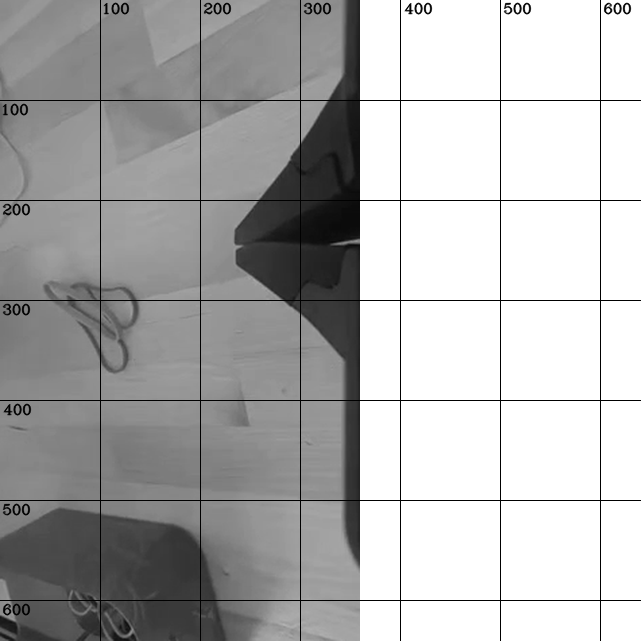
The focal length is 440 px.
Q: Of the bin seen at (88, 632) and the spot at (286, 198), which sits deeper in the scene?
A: the bin seen at (88, 632)
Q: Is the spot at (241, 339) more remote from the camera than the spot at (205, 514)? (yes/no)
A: no
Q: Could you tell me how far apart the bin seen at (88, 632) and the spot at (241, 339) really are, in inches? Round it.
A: 13 inches
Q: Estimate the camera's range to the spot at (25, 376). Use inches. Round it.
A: 16 inches
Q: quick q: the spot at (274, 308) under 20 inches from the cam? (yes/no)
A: yes
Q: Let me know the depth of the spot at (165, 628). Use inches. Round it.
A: 11 inches
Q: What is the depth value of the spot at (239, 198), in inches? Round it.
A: 10 inches
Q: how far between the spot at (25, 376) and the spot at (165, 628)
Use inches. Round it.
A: 9 inches
